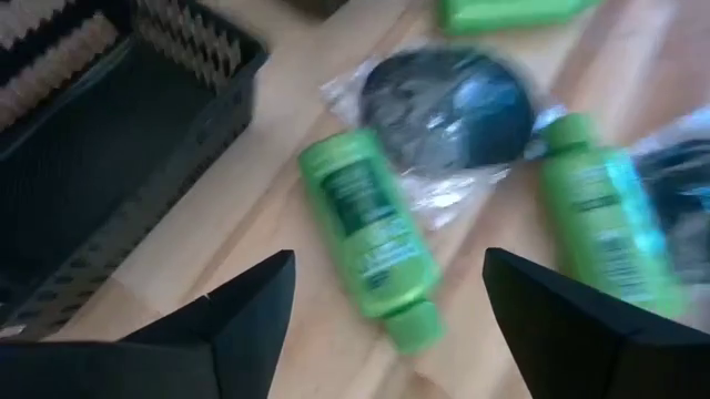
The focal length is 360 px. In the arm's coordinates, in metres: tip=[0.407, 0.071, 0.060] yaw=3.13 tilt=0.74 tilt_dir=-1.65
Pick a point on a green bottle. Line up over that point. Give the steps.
Green bottle: pixel (366, 232)
Where the gripper would land: (380, 282)
Gap right in the picture ≈ -0.006 m
Gap up in the picture ≈ 0.021 m
Picture right, in the arm's axes = (cos(yaw), sin(yaw)) = (cos(3.13), sin(3.13)) = (-1.000, 0.012)
Picture up, in the arm's axes = (-sin(yaw), cos(yaw)) = (-0.012, -1.000)
Move = gap right × picture right + gap up × picture up = -0.006 × (-1.000, 0.012) + 0.021 × (-0.012, -1.000) = (0.006, -0.021) m
Target = tip + move = (0.407, 0.071) + (0.006, -0.021) = (0.413, 0.050) m
Distance to move = √(0.006² + (-0.021)²) = 0.022 m
Lined up already (within 0.02 m)? 0.022 ≥ 0.02, so no
